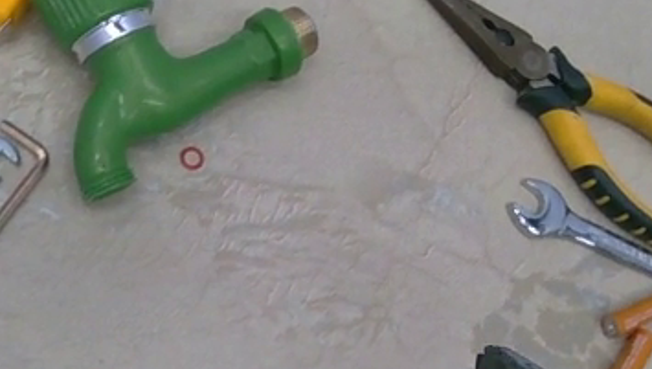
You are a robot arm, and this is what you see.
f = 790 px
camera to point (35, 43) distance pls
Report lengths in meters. 0.286
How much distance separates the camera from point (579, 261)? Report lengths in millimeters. 341
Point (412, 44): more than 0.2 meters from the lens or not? yep
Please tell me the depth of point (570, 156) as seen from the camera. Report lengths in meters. 0.343
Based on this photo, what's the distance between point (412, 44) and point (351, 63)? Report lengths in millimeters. 31
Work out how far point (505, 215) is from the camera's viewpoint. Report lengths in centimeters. 33.5
